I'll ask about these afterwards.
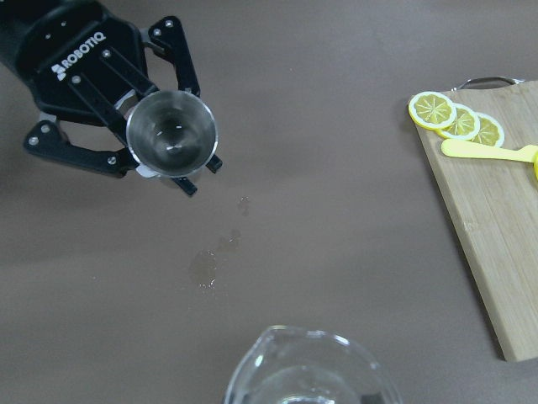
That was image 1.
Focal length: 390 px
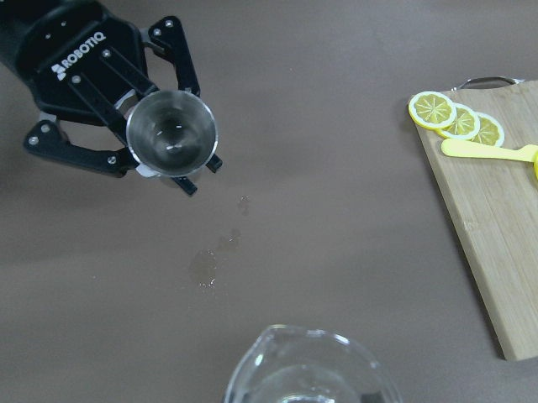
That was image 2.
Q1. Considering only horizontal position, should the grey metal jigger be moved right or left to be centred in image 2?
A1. right

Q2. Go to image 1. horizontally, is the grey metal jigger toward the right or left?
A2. left

